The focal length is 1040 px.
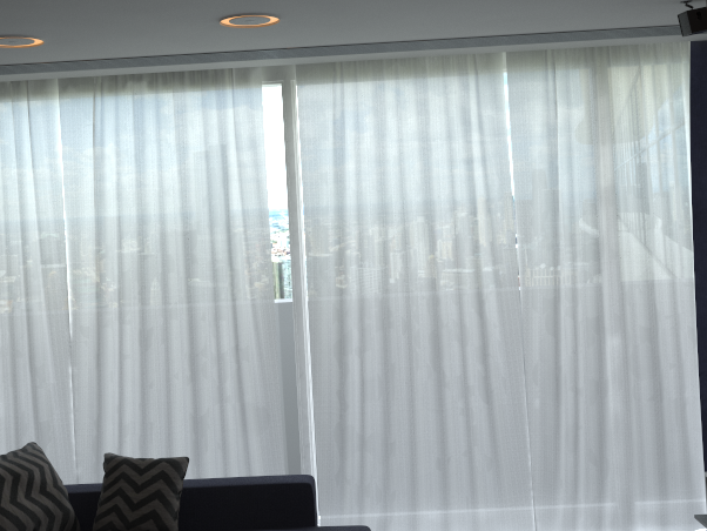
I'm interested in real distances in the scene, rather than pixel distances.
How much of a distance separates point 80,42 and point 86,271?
1.52 metres

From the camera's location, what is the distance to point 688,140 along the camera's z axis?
5490 mm

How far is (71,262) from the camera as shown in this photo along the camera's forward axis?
5.55m

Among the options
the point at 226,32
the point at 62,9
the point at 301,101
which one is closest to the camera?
the point at 62,9

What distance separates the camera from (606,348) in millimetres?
5488

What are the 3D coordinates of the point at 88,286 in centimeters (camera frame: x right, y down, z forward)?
(-143, 11, 559)

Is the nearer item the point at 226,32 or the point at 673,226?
the point at 226,32

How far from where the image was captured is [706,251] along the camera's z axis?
546 centimetres

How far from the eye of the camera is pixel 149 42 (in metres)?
4.56

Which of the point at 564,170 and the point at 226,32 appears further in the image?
the point at 564,170

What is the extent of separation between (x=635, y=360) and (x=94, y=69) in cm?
319

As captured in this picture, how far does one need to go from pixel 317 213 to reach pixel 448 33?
1241 mm

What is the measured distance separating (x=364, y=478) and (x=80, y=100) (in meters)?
2.52

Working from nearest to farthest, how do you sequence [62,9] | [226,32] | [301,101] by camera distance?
[62,9] → [226,32] → [301,101]

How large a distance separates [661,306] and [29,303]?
11.0ft

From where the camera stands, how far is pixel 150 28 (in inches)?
168

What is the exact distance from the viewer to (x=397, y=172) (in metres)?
5.48

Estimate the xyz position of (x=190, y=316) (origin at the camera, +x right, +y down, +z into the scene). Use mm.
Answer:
(-864, 269, 5512)

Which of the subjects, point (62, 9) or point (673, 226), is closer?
point (62, 9)

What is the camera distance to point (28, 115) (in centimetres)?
549

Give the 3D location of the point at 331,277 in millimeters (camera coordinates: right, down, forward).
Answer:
(-116, 64, 5529)

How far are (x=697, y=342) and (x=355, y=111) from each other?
7.06ft

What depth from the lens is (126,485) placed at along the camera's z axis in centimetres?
482
